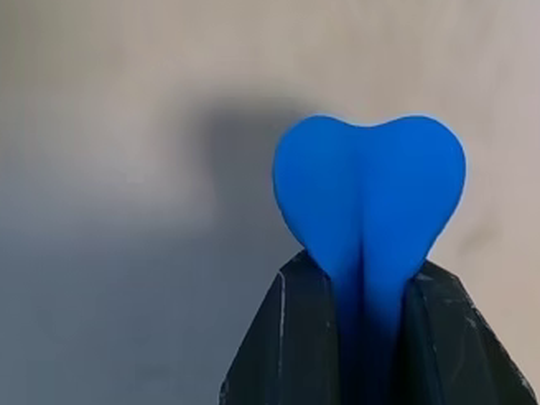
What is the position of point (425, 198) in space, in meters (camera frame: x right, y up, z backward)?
(0.025, 0.001, -0.105)

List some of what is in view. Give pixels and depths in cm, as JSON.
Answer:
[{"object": "blue eraser", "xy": [367, 188], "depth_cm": 10.5}]

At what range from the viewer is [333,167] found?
0.108 metres

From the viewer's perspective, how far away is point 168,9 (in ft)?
0.478

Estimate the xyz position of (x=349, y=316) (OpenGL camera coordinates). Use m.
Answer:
(0.013, -0.019, -0.105)

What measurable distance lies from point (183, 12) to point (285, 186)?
5.8 centimetres

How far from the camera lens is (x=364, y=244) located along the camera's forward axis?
4.10 inches

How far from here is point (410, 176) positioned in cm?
10.6

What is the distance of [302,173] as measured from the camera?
109 millimetres

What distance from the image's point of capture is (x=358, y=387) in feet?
0.348

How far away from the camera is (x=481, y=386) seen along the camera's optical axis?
0.085 metres

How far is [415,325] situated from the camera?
0.312 feet
